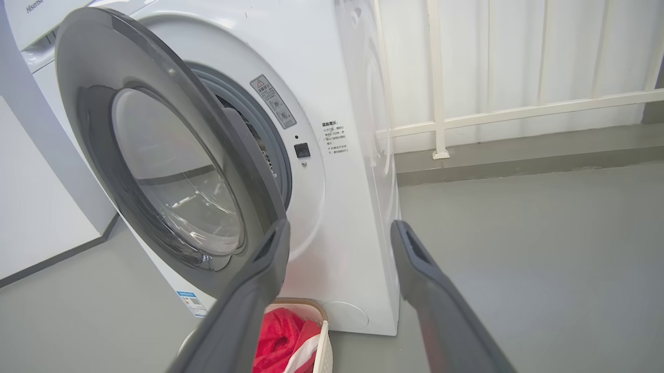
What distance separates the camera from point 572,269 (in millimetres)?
575

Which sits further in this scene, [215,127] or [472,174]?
[472,174]

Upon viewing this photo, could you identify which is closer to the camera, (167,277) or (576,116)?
(167,277)

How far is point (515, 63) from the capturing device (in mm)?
896

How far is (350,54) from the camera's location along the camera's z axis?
31.7 centimetres

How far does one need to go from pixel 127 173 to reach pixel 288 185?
323mm

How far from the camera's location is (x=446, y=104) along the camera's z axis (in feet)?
3.311

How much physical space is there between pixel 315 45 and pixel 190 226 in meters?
0.413

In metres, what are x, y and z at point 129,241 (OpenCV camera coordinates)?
(-1.070, 0.290, 1.302)

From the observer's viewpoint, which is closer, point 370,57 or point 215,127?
point 215,127

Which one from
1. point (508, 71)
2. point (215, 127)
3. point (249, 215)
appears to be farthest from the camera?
point (508, 71)

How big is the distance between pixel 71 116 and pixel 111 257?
1161 mm

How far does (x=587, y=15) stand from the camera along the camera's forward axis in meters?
0.774

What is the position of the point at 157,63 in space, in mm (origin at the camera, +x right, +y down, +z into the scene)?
(-157, -111, 220)

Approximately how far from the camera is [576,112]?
95.5cm

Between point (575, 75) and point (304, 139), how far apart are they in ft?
3.559

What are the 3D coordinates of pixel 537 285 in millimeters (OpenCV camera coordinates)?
(471, 227, 564)

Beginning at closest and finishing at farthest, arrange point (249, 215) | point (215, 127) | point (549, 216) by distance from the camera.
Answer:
point (215, 127) → point (249, 215) → point (549, 216)

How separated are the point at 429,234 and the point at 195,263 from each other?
661 mm

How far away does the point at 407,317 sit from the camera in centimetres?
56.6

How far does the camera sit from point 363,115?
1.197ft

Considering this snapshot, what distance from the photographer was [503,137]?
3.486 feet

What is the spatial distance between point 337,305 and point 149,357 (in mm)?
547
